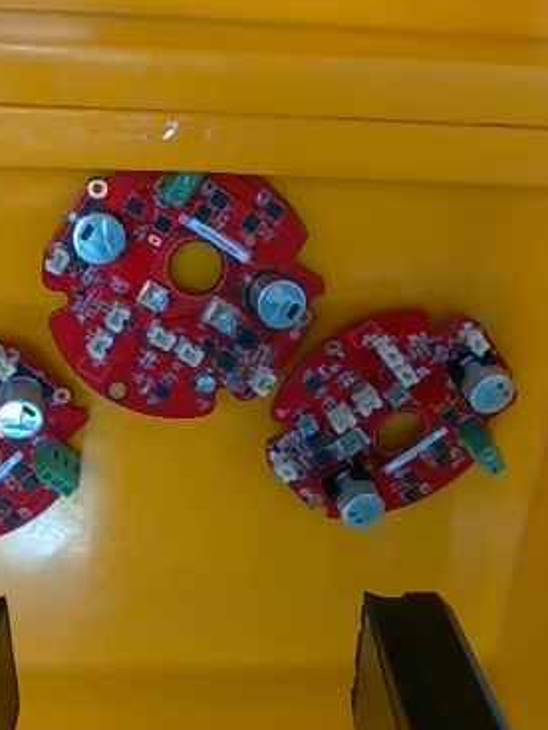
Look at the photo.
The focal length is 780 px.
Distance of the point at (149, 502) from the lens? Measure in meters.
Estimated at 0.309 m.
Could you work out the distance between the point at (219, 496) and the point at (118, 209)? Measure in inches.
I'd say 4.9 in.
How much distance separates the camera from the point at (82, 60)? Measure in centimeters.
The depth is 17.3 cm.
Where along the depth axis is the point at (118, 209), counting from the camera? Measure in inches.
Estimated at 9.7 in.
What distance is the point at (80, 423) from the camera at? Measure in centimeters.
The depth is 28.4 cm.
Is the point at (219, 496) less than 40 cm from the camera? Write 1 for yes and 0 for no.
1
